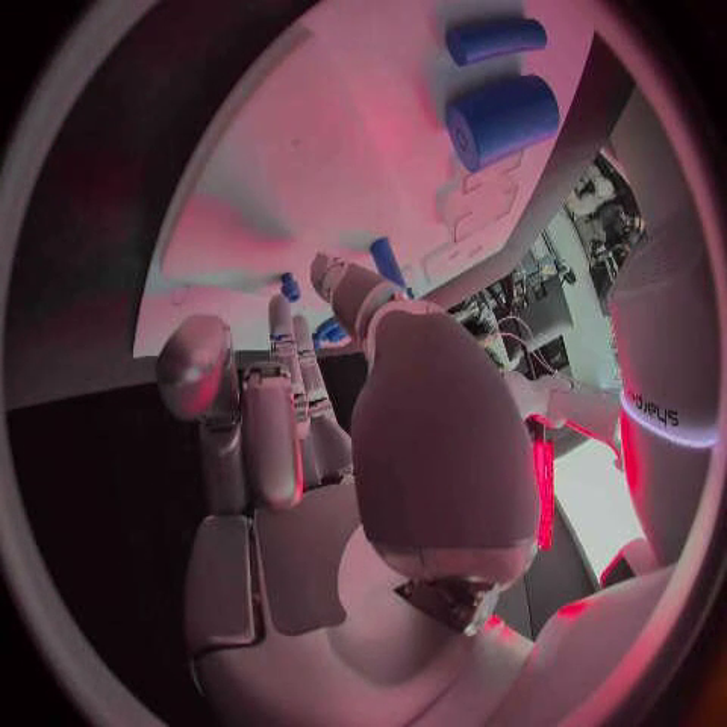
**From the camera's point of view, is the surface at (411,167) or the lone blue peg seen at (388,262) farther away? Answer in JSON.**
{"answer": "lone blue peg seen at (388,262)"}

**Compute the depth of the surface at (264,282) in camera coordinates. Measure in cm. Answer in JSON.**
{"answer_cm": 14.6}

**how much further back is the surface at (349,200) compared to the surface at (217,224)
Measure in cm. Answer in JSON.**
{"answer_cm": 3.2}

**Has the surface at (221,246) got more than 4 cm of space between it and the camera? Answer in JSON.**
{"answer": true}

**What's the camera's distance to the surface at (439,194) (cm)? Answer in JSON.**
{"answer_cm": 13.4}

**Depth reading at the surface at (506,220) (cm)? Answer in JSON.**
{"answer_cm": 20.8}

